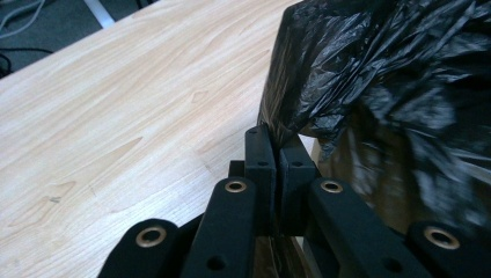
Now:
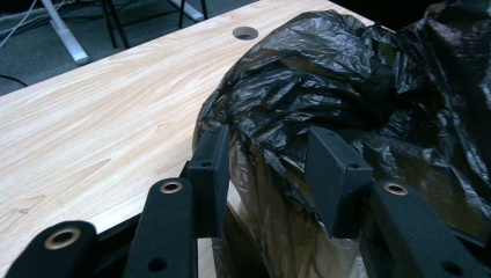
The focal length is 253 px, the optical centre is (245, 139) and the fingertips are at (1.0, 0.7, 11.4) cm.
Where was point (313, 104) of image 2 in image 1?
[472, 51]
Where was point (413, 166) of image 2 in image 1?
out of view
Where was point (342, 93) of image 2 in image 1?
out of view
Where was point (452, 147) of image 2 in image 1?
out of view
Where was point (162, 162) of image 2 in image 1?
[203, 140]
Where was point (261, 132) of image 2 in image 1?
[402, 103]
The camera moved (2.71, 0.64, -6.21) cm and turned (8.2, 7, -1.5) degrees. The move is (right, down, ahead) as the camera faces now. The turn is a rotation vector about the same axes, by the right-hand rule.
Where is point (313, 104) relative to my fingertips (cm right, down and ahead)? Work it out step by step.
Match in image 1: (472, 51)
Lens distortion: small
With the camera's turn undone = (472, 51) rotated by (-8.2, -7, 1.5) degrees = (417, 101)
Disparity in x = 417 − 313 = 104 px
Pixels from centre = 417 − 245 = 172 px
Depth = (focal length × move right − pixels from centre × move ahead) ÷ disparity = (253 × 2.71 − 172 × (-6.21)) ÷ 104 = (685.63 − (-1068.12)) ÷ 104 = 1753.75 ÷ 104 = 16.9 cm
Right of the camera = (x − centre x) × depth ÷ focal length = (313 − 245) × 16.9 ÷ 253 = 4.5 cm
Down from the camera = (y − centre y) × depth ÷ focal length = (104 − 139) × 16.9 ÷ 253 = -2.3 cm
Offset = (right, down, depth) − fingertips = (4.5, -2.3, 16.9) − (1.0, 0.7, 11.4) = (3.5, -3.0, 5.5) cm
Would the fingertips close on that exact spot? no
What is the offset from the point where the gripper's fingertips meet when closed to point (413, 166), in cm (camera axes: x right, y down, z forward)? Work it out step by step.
Match in image 1: out of view, so can't triangulate
Depth by eye ≈ 13.4 cm
Right of the camera = (x − centre x) × depth ÷ focal length = (413 − 245) × 13.4 ÷ 253 = 8.9 cm
Down from the camera = (y − centre y) × depth ÷ focal length = (166 − 139) × 13.4 ÷ 253 = 1.4 cm
Offset = (right, down, depth) − fingertips = (8.9, 1.4, 13.4) − (1.0, 0.7, 11.4) = (7.9, 0.7, 2.0) cm
Would the fingertips close on that exact spot? no
